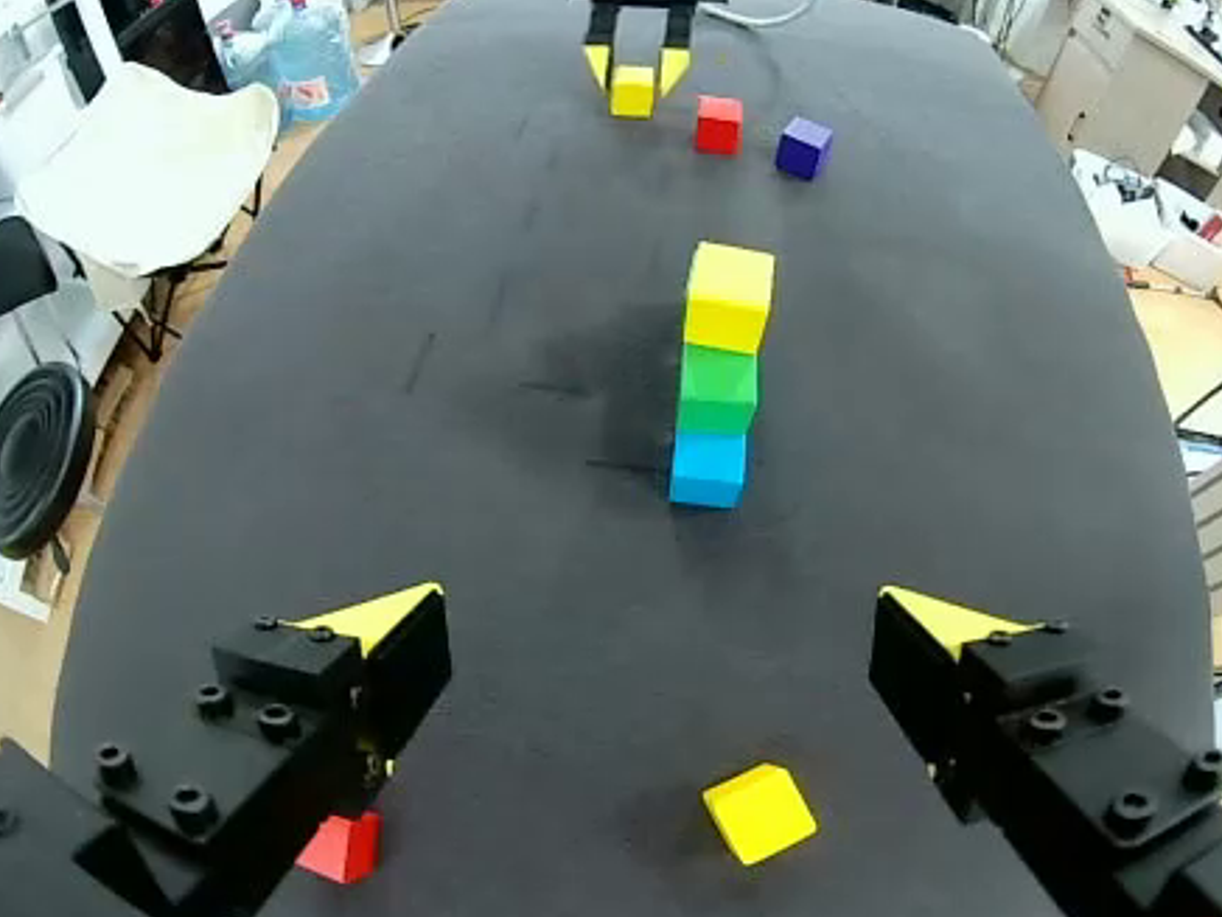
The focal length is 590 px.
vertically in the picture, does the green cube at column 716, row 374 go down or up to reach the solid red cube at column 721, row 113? Up
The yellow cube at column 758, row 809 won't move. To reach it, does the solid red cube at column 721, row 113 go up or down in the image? Down
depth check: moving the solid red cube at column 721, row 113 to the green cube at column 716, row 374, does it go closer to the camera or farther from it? Closer
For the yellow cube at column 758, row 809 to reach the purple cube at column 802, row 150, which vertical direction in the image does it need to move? Up
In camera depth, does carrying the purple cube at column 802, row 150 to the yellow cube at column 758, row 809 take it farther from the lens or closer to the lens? Closer
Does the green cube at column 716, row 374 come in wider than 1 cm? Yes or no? Yes
